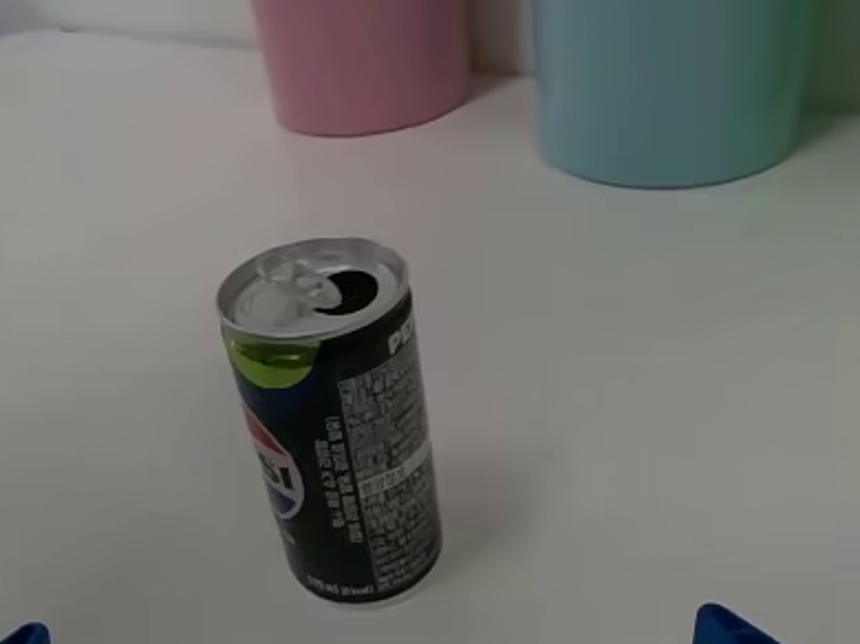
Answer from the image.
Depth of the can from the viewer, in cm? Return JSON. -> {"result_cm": 22.0}
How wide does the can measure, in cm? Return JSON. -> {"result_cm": 4.9}
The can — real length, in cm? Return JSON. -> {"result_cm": 11.1}
